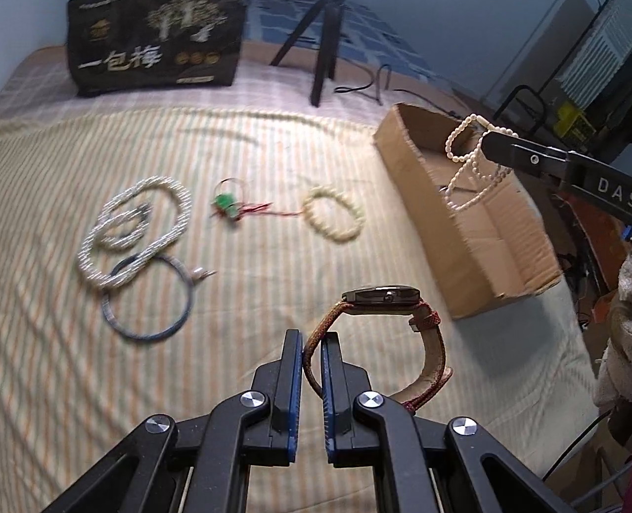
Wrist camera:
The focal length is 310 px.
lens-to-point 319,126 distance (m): 0.353
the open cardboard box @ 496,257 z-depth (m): 0.337
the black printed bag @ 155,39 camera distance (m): 0.266
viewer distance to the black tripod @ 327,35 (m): 0.340
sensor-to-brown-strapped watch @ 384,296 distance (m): 0.119
